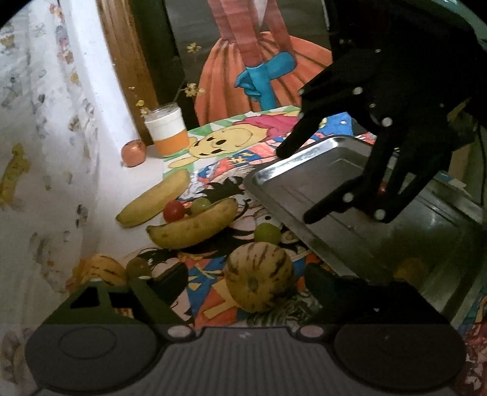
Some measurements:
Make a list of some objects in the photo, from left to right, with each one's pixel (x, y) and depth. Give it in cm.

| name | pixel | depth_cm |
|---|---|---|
| striped round squash | [106, 268] | 17.7 |
| red onion | [133, 153] | 46.9 |
| green grape | [137, 267] | 20.4 |
| yellow banana | [153, 201] | 29.8 |
| orange and white jar | [165, 125] | 43.7 |
| red grape | [174, 210] | 27.2 |
| yellow banana | [187, 232] | 22.8 |
| yellow dried flower | [191, 89] | 40.9 |
| yellow dried flower | [193, 47] | 34.3 |
| green grape | [200, 204] | 27.3 |
| striped round squash | [259, 276] | 14.6 |
| green grape | [267, 232] | 21.1 |
| metal tray | [343, 159] | 31.4 |

